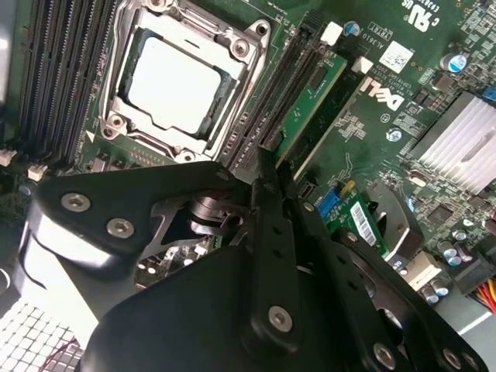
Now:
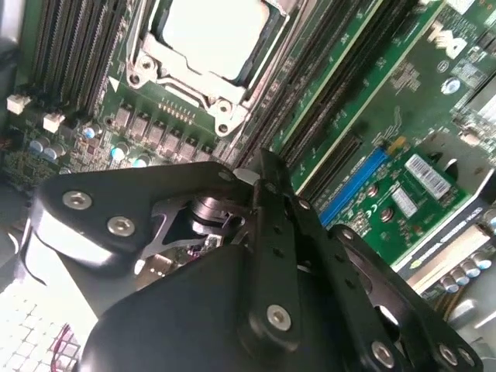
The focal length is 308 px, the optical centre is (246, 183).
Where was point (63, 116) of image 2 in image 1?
[45, 166]
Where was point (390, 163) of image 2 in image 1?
[340, 207]
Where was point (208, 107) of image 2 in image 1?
[174, 156]
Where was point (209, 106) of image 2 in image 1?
[175, 155]
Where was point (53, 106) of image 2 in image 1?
[36, 158]
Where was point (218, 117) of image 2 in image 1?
hidden
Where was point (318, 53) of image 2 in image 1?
[269, 108]
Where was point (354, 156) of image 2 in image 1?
[311, 197]
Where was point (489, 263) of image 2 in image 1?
[446, 290]
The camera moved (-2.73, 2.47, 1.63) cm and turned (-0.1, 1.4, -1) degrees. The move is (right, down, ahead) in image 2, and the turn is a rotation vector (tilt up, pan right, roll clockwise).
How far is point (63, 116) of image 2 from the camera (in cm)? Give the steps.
Same point in image 1: (45, 166)
Lens distortion: small
With the camera's turn undone = (45, 166) rotated by (0.1, -1.4, 1) degrees = (34, 162)
Parallax in y = 162 − 116 = 46 px
Pixels from centre = 162 − 183 = -21 px
Depth = (focal length × move down − pixels from centre × move ahead) ÷ parallax = (308 × 2.47 − (-21) × 1.63) ÷ 46 = (760.76 − (-34.23)) ÷ 46 = 794.99 ÷ 46 = 17.3 cm
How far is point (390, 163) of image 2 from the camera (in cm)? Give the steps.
Same point in image 1: (340, 207)
Lens distortion: small
With the camera's turn undone = (340, 207) rotated by (0.1, -1.4, 1) degrees = (331, 208)
Parallax in x = 331 − 390 = -59 px
Pixels from centre = 331 − 246 = 85 px
Depth = (focal length × move right − pixels from centre × move ahead) ÷ parallax = (308 × (-2.73) − 85 × 1.63) ÷ (-59) = (-840.84 − 138.55) ÷ (-59) = -979.39 ÷ (-59) = 16.6 cm
